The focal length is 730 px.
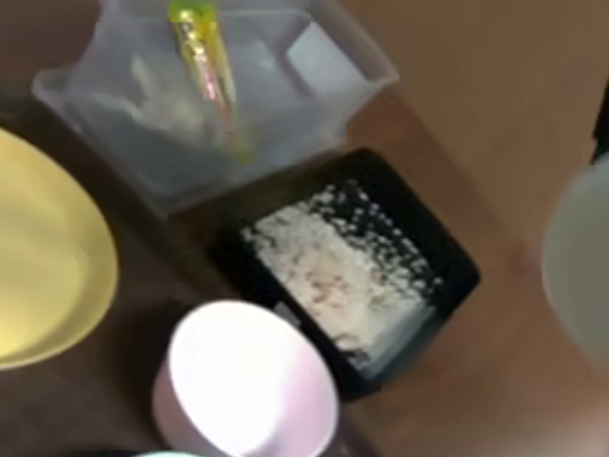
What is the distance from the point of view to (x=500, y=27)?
36.77 inches

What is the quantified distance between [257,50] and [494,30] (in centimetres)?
33.1

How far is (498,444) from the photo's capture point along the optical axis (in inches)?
25.94

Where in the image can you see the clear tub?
[275,70]

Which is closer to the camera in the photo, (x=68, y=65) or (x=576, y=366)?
(x=68, y=65)

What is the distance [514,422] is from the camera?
0.695 metres

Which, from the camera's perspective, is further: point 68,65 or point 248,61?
point 248,61

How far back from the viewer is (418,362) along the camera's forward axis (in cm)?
66.5

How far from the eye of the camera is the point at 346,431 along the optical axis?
554 millimetres

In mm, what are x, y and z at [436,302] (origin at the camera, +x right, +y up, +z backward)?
(136, -76, -738)

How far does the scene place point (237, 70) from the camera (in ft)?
2.563

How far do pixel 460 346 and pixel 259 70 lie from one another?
0.363m

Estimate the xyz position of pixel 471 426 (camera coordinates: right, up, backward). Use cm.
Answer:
(15.5, -18.5, -65.1)

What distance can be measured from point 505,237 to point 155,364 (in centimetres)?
59.2

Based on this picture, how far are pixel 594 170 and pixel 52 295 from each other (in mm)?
390

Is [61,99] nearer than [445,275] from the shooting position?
Yes

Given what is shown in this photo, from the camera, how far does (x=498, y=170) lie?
0.978 metres

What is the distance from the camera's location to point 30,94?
0.596 m
